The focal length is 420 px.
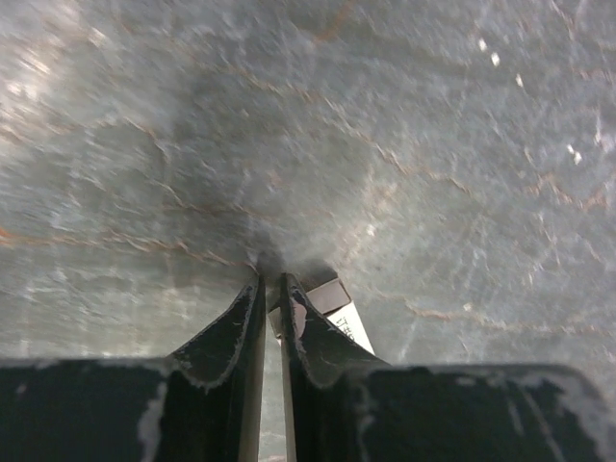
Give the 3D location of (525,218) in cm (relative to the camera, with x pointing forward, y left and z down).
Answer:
(17.7, -8.9, -0.5)

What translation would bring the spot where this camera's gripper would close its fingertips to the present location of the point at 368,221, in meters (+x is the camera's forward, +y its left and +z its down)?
(0.005, -0.035, -0.022)

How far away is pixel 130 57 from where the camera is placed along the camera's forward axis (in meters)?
0.11

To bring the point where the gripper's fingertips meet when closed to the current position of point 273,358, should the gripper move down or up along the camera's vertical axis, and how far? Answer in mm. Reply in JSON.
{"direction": "down", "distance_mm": 32}

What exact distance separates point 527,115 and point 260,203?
0.334ft

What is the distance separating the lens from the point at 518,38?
0.461ft

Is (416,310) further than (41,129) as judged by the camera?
Yes

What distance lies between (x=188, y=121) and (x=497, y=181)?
4.59 inches

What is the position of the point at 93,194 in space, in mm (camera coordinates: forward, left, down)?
(118, 63, -11)

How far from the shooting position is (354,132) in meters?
0.14

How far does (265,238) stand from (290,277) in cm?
1.6

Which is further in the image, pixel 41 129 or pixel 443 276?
pixel 443 276

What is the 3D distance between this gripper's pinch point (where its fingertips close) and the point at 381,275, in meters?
0.05

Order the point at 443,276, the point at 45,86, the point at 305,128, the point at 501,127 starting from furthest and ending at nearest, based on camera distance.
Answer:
the point at 443,276, the point at 501,127, the point at 305,128, the point at 45,86

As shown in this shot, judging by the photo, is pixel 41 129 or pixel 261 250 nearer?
pixel 41 129

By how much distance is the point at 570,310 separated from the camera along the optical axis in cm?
21.5

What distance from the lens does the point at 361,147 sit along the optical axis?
0.458ft

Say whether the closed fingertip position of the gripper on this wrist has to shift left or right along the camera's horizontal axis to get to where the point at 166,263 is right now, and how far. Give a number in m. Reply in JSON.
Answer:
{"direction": "left", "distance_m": 0.033}

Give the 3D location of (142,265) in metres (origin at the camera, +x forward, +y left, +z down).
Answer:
(0.133, 0.054, 0.011)

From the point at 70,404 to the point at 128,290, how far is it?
11.2 centimetres

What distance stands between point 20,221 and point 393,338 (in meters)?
0.15

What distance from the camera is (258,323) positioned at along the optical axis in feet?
0.35

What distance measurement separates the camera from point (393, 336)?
0.18 m

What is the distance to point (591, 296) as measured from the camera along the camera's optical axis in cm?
21.6

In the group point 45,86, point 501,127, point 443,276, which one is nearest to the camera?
point 45,86

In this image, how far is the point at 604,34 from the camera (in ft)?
0.49

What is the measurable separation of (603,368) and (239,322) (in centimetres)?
24.6
